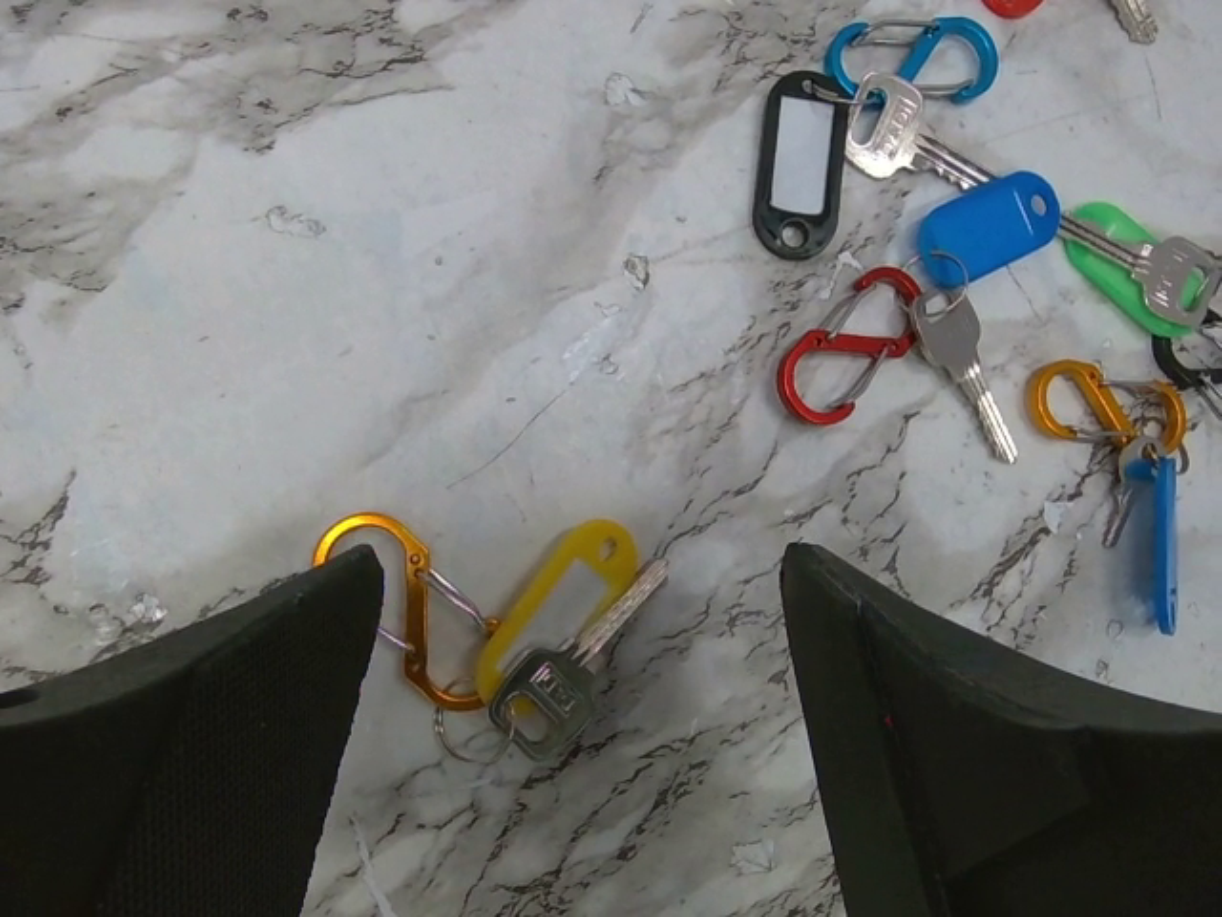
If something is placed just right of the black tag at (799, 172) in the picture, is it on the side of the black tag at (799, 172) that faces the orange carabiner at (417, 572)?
No
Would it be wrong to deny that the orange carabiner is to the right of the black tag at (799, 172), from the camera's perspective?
No
